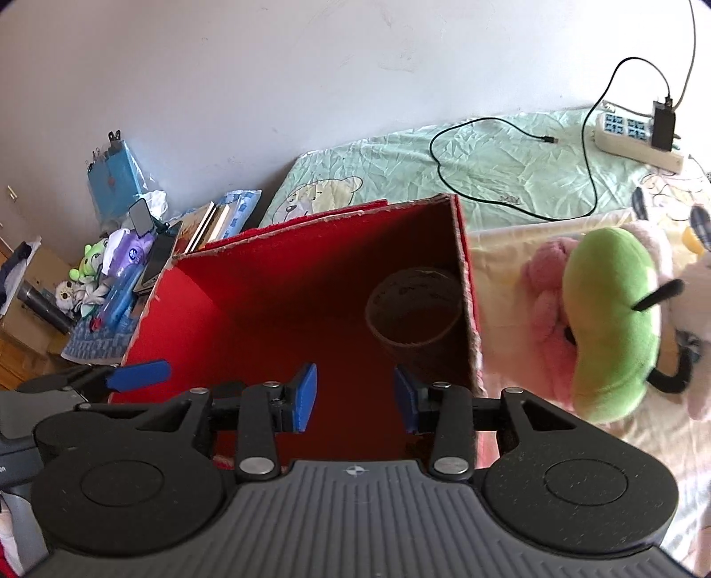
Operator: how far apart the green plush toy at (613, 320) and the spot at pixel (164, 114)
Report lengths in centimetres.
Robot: The distance is about 79.3 cm.
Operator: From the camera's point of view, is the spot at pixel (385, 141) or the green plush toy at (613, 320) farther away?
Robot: The spot at pixel (385, 141), by depth.
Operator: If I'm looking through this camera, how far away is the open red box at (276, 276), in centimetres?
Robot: Somewhere near 29.9 cm.
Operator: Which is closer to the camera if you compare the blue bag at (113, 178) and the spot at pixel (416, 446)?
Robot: The closer one is the spot at pixel (416, 446).
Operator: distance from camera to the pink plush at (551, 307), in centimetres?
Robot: Somewhere near 22.3 cm.
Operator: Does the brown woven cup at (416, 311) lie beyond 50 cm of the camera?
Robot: No.
